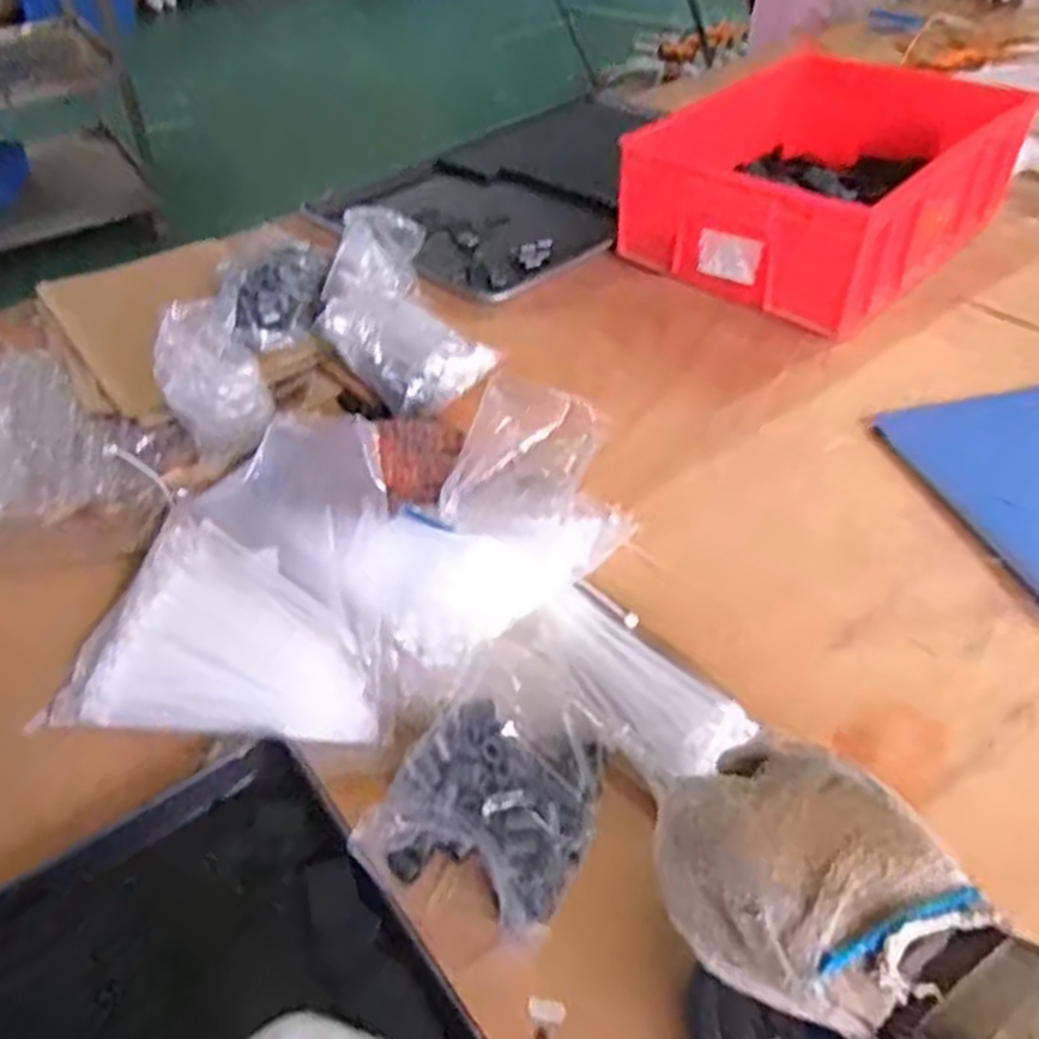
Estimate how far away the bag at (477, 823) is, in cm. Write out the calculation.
Opposite edges: (576, 700), (412, 920)
Actual size ≈ 16.8 cm
Apparent size = √((576 − 412)² + (920 − 700)²) = 274 px
Focal length ≈ 880 px
Depth = focal length × actual size / apparent size = 880 × 16.8 / 274 = 54.0 cm
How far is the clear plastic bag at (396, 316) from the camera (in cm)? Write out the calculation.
Opposite edges: (344, 213), (456, 400)
Actual size ≈ 22.9 cm
Apparent size = √((456 − 344)² + (400 − 213)²) = 218 px
Depth = focal length × actual size / apparent size = 880 × 22.9 / 218 = 92.4 cm
